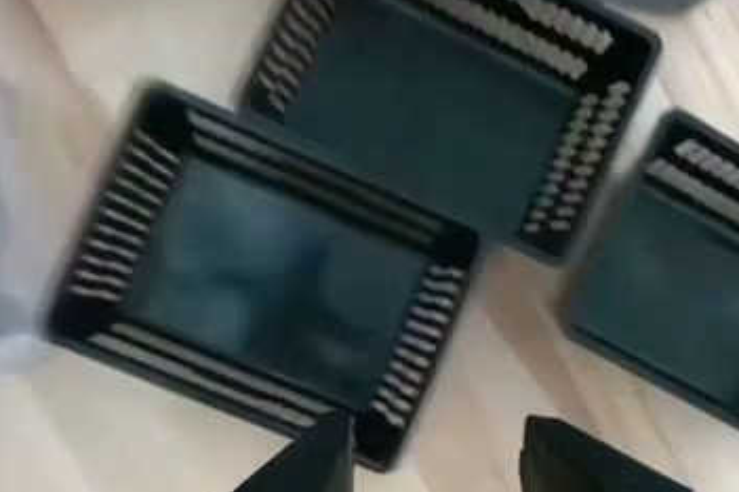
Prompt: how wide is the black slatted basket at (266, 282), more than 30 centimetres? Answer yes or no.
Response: No

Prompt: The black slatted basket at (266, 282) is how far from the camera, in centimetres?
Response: 33.1 centimetres, roughly.

